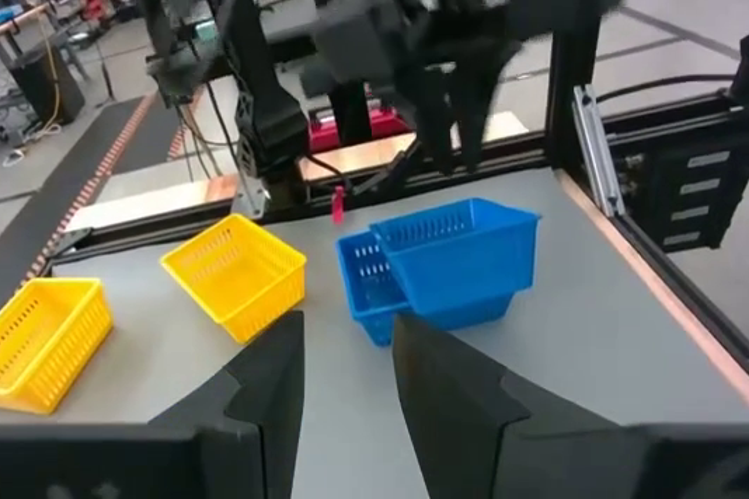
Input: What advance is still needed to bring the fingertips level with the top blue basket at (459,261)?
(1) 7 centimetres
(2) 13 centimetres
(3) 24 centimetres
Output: 3
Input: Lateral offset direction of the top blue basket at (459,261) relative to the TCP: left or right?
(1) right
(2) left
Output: 1
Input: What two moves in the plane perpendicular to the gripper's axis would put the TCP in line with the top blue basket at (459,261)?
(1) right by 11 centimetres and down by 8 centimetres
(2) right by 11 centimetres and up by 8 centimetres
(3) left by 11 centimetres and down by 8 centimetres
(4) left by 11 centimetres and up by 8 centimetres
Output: 1
